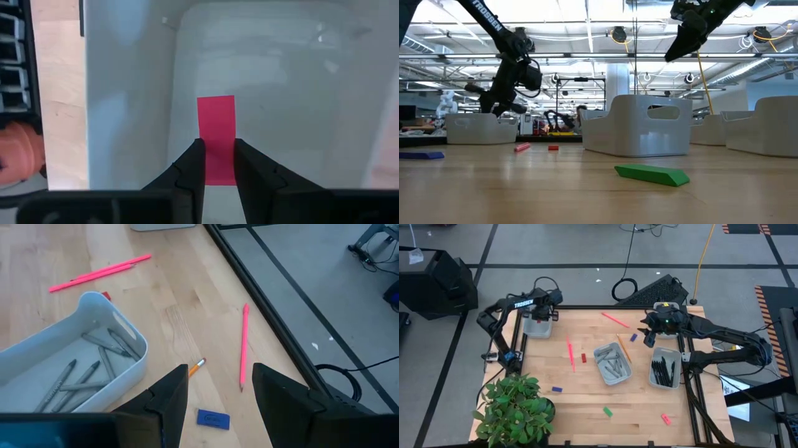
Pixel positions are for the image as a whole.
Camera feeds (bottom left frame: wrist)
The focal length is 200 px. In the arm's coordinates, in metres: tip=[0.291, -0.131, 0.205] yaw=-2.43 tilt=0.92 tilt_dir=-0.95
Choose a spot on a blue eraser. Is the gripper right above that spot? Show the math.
Blue eraser: pixel (213, 418)
Spot straight below the gripper: (188, 427)
Error right in the image ≈ 0.036 m
Error up in the image ≈ 0.013 m
Image right, in the arm's axes = (cos(yaw), sin(yaw)) = (cos(-2.43), sin(-2.43)) = (-0.757, -0.653)
Image up, in the arm's axes = (-sin(yaw), cos(yaw)) = (0.653, -0.757)
Move = error right · image right + error up · image up = 0.036 · (-0.757, -0.653) + 0.013 · (0.653, -0.757) = (-0.019, -0.033) m
New position = tip + move = (0.291, -0.131) + (-0.019, -0.033) = (0.272, -0.164) m
Distance to move = √((-0.019)² + (-0.033)²) = 0.038 m
Lined up (within 0.02 m)? 0.038 ≥ 0.02, so no
